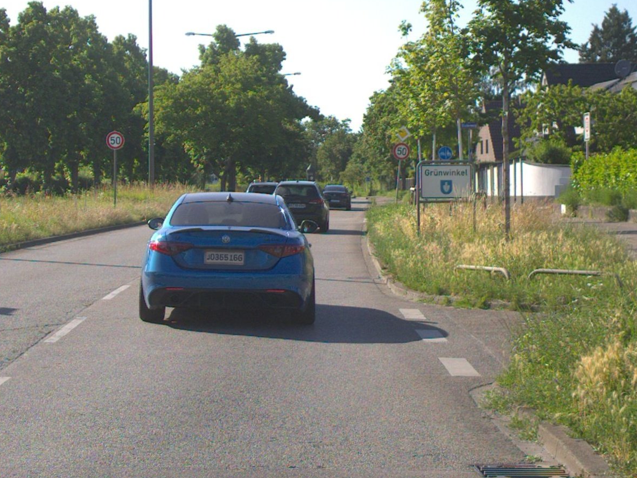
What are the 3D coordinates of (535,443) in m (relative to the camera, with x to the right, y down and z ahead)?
(1.36, 1.27, 11.64)

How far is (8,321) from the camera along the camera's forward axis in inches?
794

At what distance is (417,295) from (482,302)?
85.8 inches

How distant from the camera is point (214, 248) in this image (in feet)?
60.7

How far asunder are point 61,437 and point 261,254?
7.32 meters

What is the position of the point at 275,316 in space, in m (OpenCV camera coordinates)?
(-0.44, 0.78, 18.78)

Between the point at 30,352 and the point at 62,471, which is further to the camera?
the point at 30,352

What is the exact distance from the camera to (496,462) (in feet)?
35.8

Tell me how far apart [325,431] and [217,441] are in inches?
34.7

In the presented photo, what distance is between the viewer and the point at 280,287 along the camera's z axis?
60.6 feet

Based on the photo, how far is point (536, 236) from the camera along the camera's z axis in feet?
94.3

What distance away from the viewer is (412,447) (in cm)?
1144

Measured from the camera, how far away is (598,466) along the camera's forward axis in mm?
10341

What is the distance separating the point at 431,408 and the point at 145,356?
3874 mm

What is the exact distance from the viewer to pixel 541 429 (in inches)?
473

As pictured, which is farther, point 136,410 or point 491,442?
point 136,410

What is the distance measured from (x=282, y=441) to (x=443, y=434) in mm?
1153

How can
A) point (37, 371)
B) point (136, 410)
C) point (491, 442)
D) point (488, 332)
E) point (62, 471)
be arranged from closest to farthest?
point (62, 471) → point (491, 442) → point (136, 410) → point (37, 371) → point (488, 332)

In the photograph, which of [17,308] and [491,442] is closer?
[491,442]

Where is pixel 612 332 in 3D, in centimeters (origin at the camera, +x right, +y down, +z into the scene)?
(214, 68, 1356)

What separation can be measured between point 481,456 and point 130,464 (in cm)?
217

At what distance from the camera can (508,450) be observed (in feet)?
37.2

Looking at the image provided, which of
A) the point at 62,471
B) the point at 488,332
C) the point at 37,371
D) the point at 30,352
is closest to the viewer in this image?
the point at 62,471
